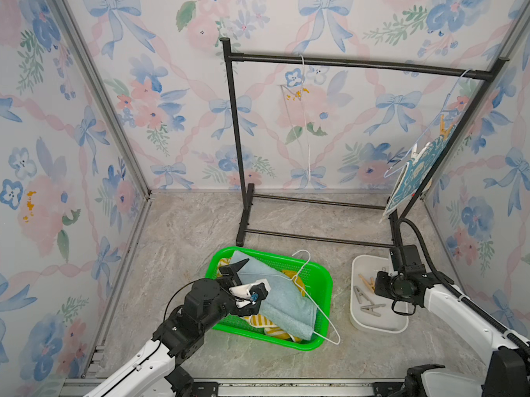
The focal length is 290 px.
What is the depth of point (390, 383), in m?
0.78
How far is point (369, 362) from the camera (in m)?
0.82
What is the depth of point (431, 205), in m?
1.22
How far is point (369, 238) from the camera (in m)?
1.09
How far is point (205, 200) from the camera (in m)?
1.21
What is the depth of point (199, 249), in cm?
105.4
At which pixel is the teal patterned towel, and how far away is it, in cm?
(413, 172), 84.0 cm
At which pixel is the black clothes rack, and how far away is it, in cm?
(396, 244), 105.5 cm
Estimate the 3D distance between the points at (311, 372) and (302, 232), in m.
0.49
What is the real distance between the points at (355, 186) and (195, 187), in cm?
69.8
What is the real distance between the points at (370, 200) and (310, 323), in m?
0.62
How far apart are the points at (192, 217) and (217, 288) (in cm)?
60.6
